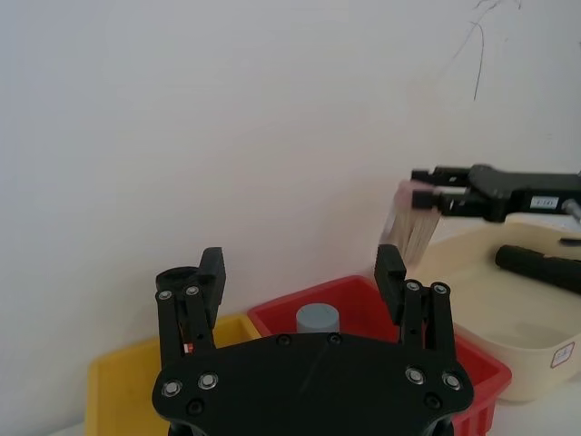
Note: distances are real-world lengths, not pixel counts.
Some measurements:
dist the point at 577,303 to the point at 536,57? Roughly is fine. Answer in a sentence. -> The straight-line distance between the point at 577,303 and the point at 536,57 is 410 mm.
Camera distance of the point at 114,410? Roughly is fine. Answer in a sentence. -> The point at 114,410 lies at roughly 376 mm from the camera.
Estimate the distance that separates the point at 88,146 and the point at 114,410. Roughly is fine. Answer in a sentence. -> The straight-line distance between the point at 88,146 and the point at 114,410 is 275 mm.
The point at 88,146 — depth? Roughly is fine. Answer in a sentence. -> The distance from the camera to the point at 88,146 is 331 mm.
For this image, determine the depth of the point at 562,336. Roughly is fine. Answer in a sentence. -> In this image, the depth of the point at 562,336 is roughly 518 mm.
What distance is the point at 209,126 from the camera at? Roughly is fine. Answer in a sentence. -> The camera sees the point at 209,126 at a depth of 378 mm.
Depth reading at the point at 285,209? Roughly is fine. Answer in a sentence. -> The camera sees the point at 285,209 at a depth of 453 mm.
